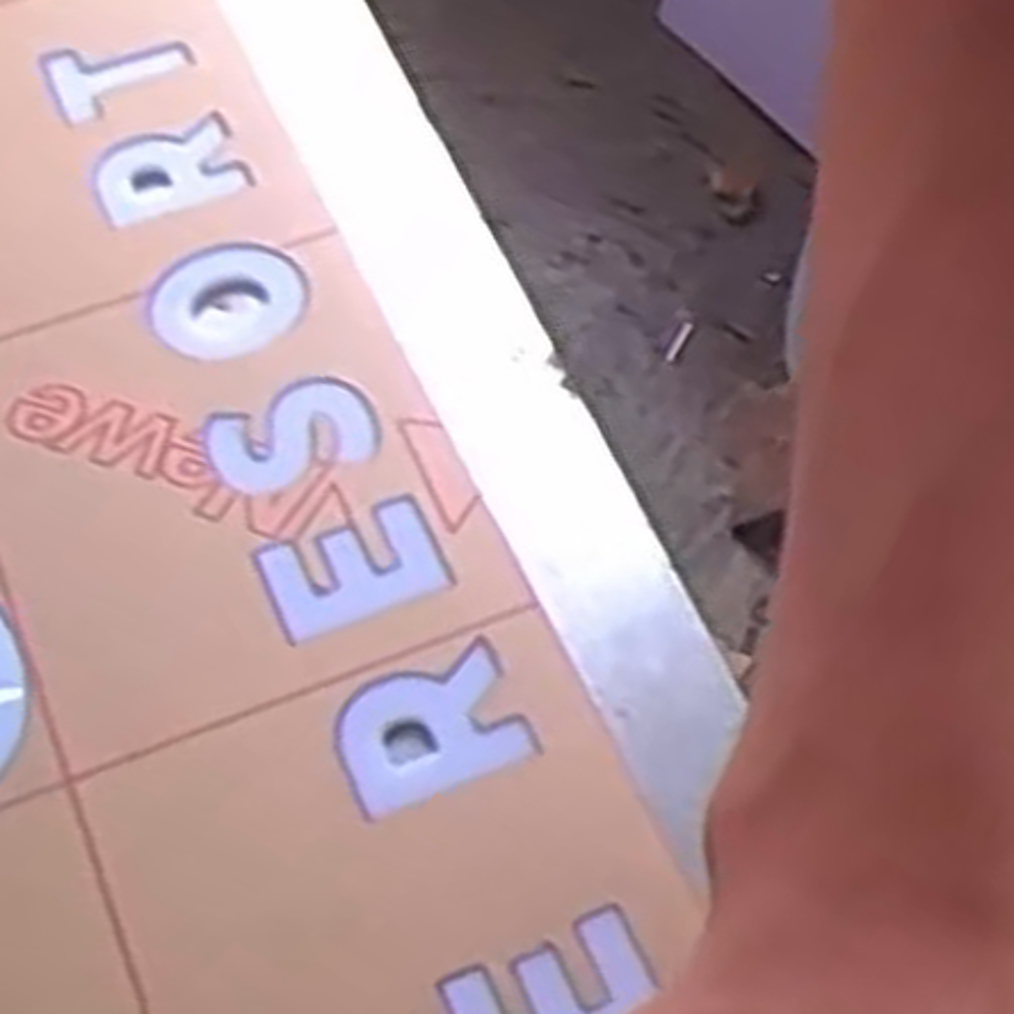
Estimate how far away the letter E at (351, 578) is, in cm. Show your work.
Edge pixels: (269, 600), (434, 538)
True span ≈ 3.0 cm
Apparent span = √((434 - 269)² + (600 - 538)²) = 176 px
Focal length ≈ 1830 px
Depth = focal length · true span / apparent span = 1830 · 3.0 / 176 = 31.2 cm
